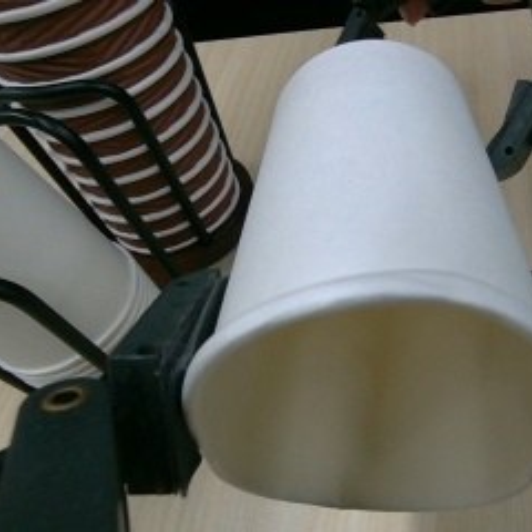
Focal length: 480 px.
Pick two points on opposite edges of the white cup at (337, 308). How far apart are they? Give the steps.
Physical size ≈ 5.3 cm
Edge pixels: (187, 375), (513, 231)
Size in the image = √((513 − 187)² + (375 − 231)²) = 356 px
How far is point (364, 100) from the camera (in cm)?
8.8
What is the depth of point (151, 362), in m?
0.068
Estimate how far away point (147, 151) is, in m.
0.239
